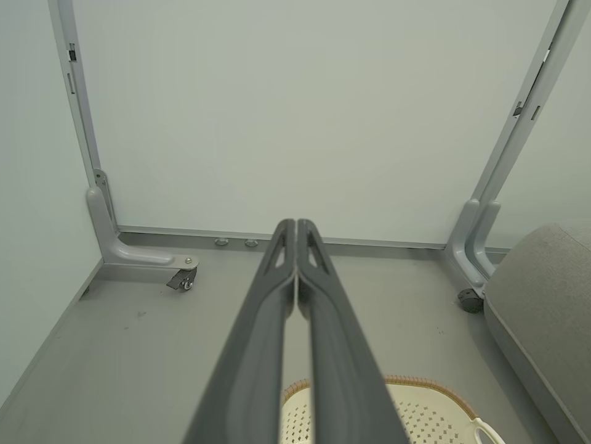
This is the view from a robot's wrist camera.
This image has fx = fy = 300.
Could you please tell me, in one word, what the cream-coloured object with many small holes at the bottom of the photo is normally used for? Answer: Storage
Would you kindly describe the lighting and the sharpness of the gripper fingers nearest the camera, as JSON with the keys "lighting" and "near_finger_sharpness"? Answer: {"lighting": "soft and even", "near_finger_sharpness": "blurry"}
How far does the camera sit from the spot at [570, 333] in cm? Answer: Maybe 47.1 cm.
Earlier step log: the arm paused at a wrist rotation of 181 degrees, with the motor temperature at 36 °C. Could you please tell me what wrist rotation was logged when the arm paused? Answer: 181 degrees
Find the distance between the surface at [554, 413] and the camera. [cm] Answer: It's 48.7 cm away.
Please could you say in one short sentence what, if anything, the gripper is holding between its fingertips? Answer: The gripper is not holding anything, as its fingertips are closed together.
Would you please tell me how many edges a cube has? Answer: A cube has twelve edges.
